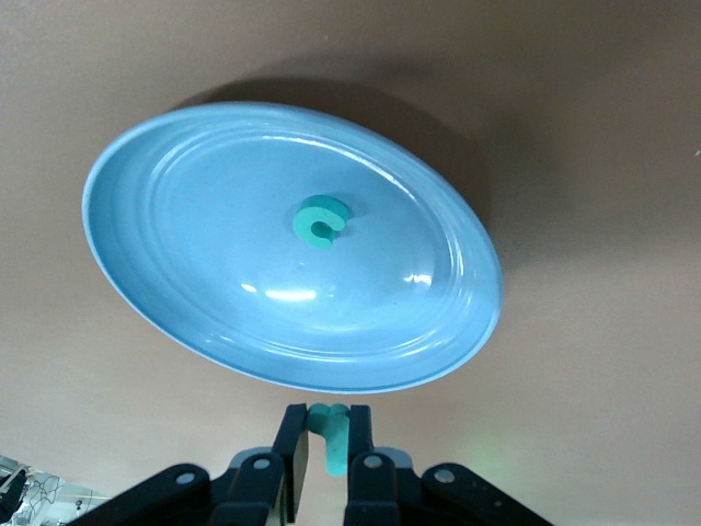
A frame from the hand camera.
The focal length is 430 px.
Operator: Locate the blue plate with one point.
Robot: (x=165, y=296)
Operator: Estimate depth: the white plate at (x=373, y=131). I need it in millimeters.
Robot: This photo doesn't show any white plate.
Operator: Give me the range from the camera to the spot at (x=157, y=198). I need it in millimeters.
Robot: 193 mm
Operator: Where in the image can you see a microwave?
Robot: I don't see the microwave anywhere in the frame.
